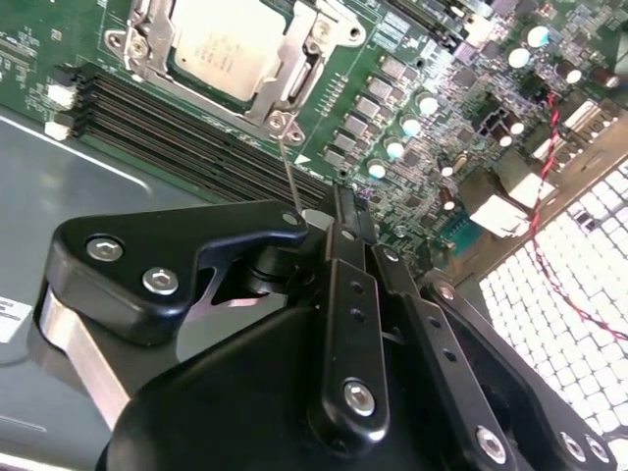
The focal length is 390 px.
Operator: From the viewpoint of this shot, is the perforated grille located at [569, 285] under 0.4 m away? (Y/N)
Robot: Y.
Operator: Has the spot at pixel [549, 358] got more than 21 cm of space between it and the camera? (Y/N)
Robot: N.
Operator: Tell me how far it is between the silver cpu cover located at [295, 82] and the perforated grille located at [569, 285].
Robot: Somewhere around 14.6 cm.
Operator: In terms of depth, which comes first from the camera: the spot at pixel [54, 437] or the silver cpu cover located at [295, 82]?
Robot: Looks like the spot at pixel [54, 437].
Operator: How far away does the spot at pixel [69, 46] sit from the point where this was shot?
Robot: 18.1 cm, roughly.
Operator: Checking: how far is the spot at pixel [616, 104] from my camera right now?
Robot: The camera is 16.9 cm from the spot at pixel [616, 104].
